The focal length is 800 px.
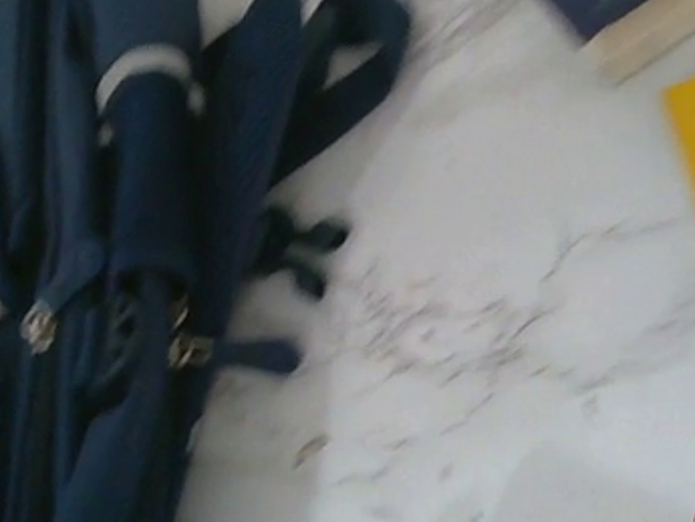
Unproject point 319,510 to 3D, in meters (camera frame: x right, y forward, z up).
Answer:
(-0.009, 0.254, -0.079)

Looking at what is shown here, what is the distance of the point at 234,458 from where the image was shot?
278mm

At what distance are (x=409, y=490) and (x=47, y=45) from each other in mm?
234

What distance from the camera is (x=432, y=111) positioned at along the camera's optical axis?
0.906ft

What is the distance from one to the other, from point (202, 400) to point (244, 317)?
0.03 metres

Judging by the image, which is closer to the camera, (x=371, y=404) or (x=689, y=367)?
(x=689, y=367)

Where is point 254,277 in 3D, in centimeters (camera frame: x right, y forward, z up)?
(-3.5, 29.6, -0.6)

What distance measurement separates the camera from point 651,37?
0.23 m

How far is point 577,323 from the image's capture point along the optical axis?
0.23 m

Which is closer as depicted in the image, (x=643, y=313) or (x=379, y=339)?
(x=643, y=313)

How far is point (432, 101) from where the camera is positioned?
0.911 feet

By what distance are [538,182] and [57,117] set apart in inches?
7.32

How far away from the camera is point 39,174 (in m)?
0.31

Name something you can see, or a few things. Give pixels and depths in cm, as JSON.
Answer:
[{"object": "student bag", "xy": [37, 335], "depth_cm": 26.1}]

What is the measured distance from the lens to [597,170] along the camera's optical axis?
9.37 inches

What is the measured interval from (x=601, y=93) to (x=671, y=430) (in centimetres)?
10.1

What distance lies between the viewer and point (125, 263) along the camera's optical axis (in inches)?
9.78

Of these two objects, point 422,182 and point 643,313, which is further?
point 422,182
